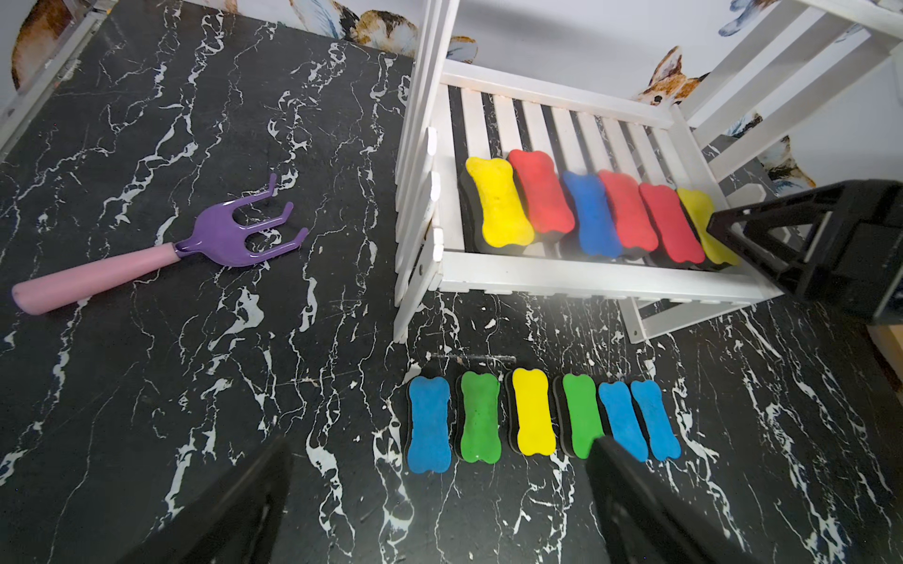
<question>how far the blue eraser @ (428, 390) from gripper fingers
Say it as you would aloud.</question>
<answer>Nineteen centimetres.</answer>
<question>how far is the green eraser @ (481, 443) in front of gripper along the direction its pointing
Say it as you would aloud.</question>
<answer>Twelve centimetres.</answer>
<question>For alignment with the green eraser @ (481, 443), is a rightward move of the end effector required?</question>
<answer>Yes.</answer>
